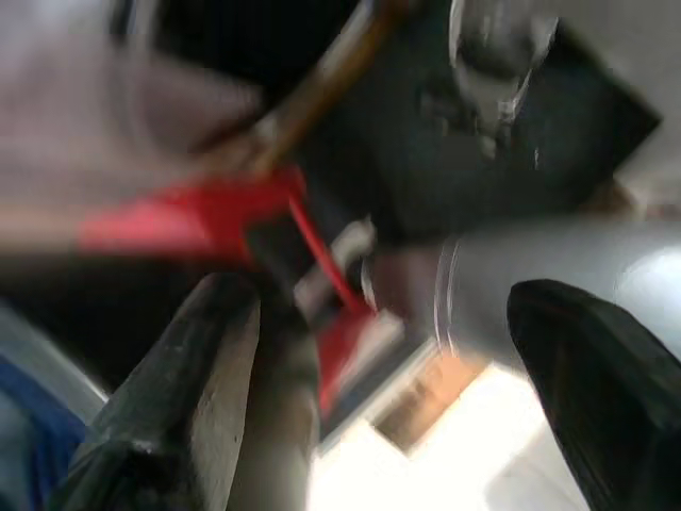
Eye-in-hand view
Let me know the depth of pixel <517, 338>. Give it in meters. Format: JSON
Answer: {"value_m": 0.099}
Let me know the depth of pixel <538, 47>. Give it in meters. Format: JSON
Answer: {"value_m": 0.413}
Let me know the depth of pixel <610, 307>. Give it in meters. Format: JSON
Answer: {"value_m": 0.075}
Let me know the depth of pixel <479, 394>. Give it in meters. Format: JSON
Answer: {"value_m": 0.787}
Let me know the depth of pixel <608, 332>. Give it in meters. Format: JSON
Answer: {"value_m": 0.069}
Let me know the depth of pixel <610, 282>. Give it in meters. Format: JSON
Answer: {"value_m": 0.172}
